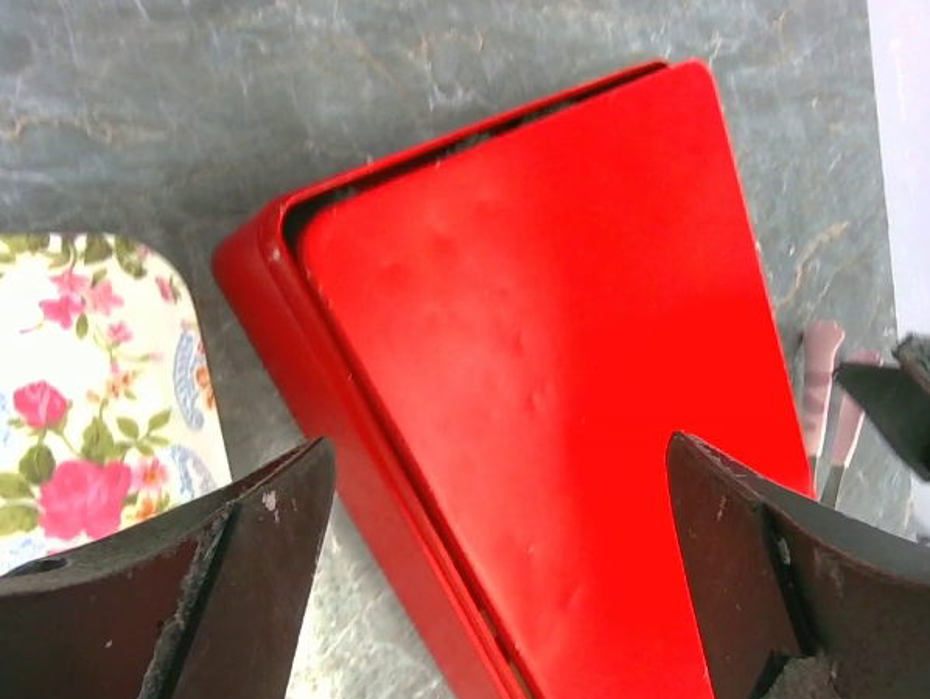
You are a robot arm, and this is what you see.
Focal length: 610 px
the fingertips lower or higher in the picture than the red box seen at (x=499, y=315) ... lower
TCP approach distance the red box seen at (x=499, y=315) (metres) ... 0.056
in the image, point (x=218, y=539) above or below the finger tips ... below
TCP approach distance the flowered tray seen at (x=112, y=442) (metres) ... 0.022
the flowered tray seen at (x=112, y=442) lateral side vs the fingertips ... left
